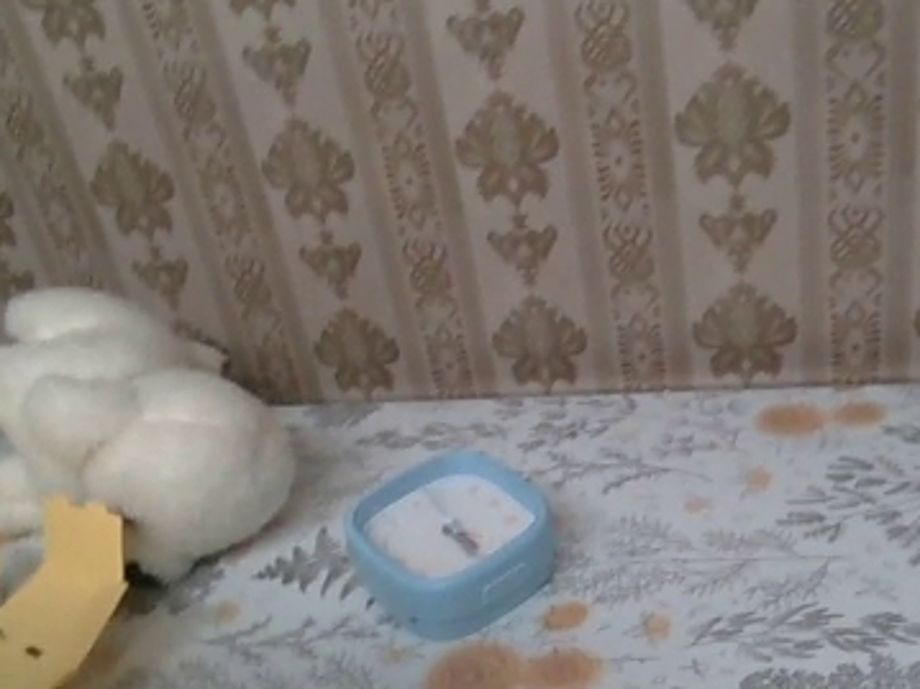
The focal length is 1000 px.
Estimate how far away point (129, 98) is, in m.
0.679
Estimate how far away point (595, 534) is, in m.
0.539
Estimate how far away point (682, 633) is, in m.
0.462
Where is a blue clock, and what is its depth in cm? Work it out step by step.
Location: (452, 541)
Edge pixels: (371, 592), (538, 492)
Size in pixels = √((538 - 371)² + (592 - 492)²) = 195 px
Actual size ≈ 9.7 cm
Distance = focal length · actual size / size in pixels = 1000 · 9.7 / 195 = 49.7 cm
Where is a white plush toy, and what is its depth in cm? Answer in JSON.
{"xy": [114, 413], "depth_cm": 51.7}
